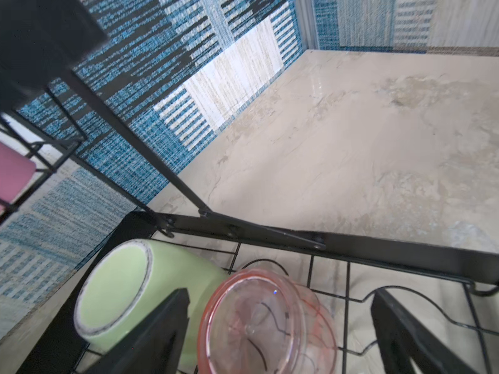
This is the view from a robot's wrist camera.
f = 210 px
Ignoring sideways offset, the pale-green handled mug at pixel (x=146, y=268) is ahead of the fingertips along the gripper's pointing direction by 3.8 centimetres.
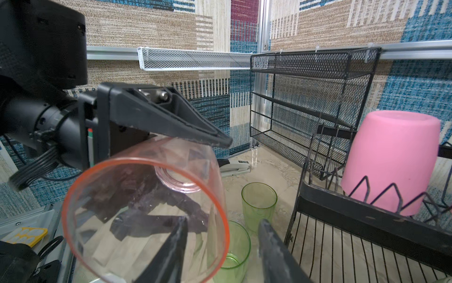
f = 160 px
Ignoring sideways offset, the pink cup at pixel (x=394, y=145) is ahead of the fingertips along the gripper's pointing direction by 9.1 centimetres.
